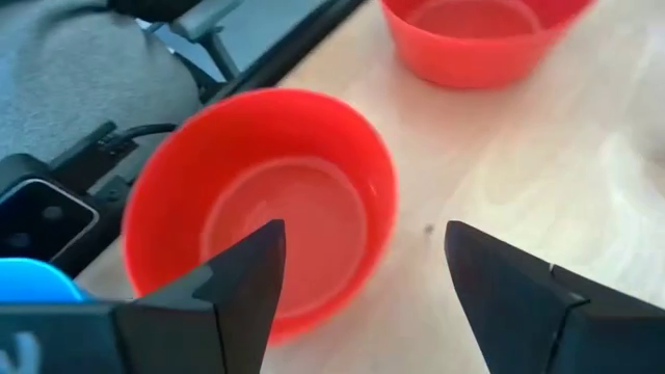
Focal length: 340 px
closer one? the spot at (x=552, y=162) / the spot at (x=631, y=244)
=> spot at (x=631, y=244)
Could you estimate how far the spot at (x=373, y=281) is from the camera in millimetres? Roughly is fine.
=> 226
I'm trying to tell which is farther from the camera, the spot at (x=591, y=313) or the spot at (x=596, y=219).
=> spot at (x=596, y=219)
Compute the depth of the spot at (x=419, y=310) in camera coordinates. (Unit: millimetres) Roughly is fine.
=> 212
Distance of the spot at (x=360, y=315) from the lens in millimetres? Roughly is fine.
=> 214
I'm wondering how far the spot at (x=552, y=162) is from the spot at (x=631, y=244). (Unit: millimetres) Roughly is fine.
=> 75
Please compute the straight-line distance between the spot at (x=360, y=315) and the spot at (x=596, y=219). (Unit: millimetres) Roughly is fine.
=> 176
